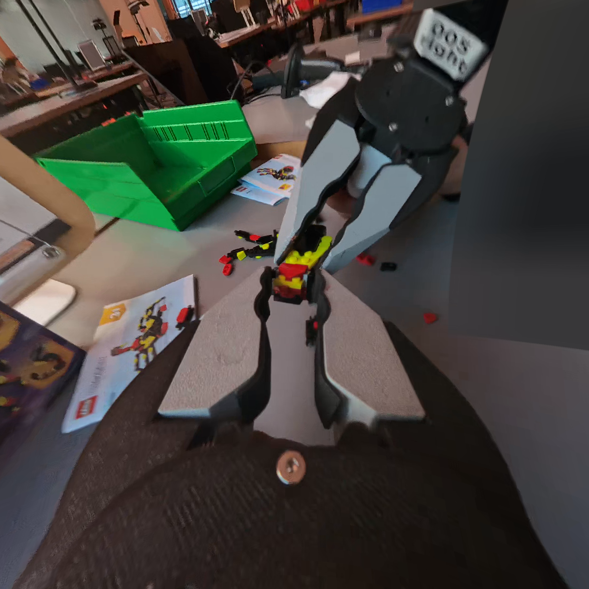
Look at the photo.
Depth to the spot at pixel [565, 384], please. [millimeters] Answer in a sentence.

Looking through the camera, the spot at pixel [565, 384] is about 152 mm away.

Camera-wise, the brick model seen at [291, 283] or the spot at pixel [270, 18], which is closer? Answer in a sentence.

Weighing the brick model seen at [291, 283] against the spot at pixel [270, 18] for camera distance, the nearer is the brick model seen at [291, 283].

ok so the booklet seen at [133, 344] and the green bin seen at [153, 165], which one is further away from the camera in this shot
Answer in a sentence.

Comparing how far the booklet seen at [133, 344] and the green bin seen at [153, 165] are from the camera, the farther is the green bin.

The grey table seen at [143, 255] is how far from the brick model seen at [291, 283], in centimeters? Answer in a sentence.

The direct distance between the brick model seen at [291, 283] and the grey table seen at [143, 255] works out to 28.8 cm.

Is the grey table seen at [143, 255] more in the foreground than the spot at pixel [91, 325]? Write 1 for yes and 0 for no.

0

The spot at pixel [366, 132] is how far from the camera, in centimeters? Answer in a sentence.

The z-distance from the camera to the spot at pixel [366, 132] is 16.4 cm.

